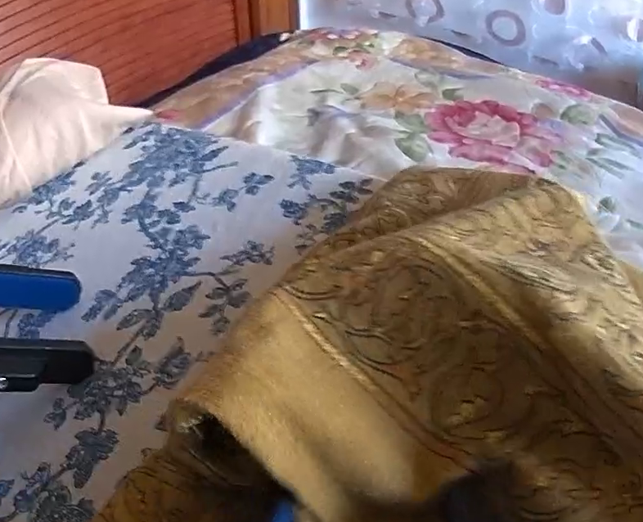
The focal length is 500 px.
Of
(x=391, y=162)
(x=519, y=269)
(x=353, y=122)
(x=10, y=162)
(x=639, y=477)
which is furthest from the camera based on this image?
(x=353, y=122)

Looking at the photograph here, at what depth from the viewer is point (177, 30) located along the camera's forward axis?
1018mm

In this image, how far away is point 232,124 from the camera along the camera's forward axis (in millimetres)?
865

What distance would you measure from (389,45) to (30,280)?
3.872 feet

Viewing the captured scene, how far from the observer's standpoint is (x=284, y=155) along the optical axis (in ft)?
0.942

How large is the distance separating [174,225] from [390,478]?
18.2cm

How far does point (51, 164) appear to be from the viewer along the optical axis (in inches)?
11.11

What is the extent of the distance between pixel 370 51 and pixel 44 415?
1167 millimetres

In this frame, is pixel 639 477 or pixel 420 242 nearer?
pixel 639 477

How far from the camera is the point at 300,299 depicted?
0.404 feet

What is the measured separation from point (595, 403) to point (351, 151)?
756 millimetres

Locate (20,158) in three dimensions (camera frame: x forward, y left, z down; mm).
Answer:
(264, 182, -71)

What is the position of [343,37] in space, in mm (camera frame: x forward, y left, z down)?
(1224, -43, -586)

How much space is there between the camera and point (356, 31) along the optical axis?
125.9cm

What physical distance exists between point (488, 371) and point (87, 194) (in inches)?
10.00

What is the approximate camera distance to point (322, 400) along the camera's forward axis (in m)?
0.107

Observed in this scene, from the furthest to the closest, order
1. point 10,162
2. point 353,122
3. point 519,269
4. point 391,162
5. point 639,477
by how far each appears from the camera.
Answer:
point 353,122
point 391,162
point 10,162
point 519,269
point 639,477

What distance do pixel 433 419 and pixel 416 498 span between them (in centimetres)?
1.8

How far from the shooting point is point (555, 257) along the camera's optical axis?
0.455ft

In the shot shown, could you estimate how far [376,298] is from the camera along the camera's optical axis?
0.403ft

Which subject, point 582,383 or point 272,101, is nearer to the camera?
point 582,383

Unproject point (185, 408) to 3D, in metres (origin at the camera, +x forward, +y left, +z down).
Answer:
(0.105, 0.030, 0.031)

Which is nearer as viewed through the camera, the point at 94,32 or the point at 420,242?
the point at 420,242
